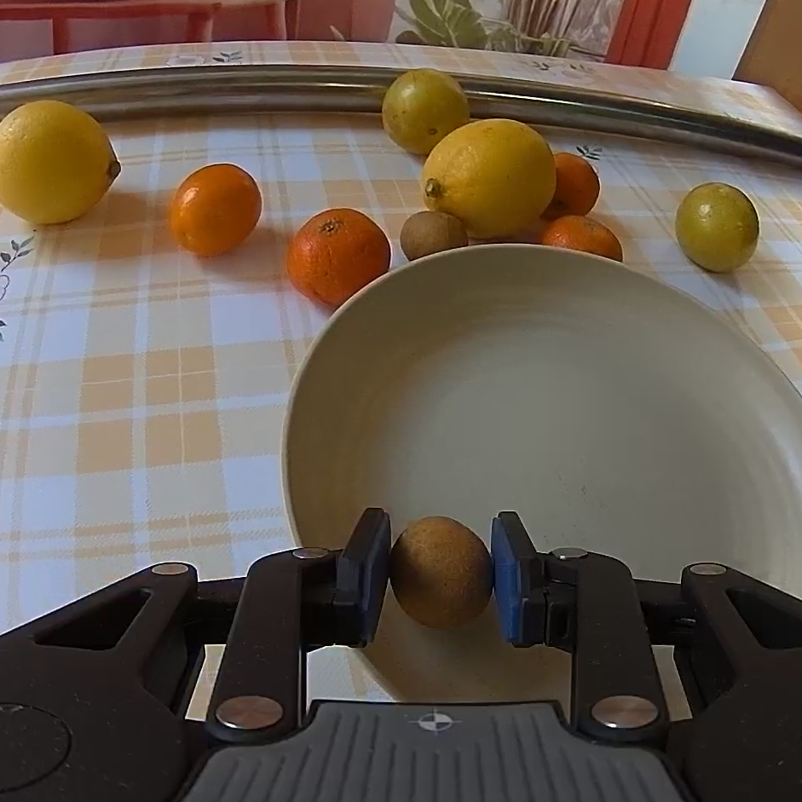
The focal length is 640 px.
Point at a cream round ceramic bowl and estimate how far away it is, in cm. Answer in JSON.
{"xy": [619, 343], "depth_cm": 25.5}
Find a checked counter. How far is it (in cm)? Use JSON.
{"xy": [21, 412], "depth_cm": 18.8}
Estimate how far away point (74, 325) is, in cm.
21.7
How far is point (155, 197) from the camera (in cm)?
27.4
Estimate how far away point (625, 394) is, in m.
0.241
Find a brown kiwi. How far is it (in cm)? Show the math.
Position in the image: (441, 568)
Edges: (441, 516), (441, 630)
Apparent size = 630 - 516 = 114 px
True size: about 2.5 cm
Depth = focal length * true size / apparent size = 640 * 2.5 / 114 = 14.0 cm
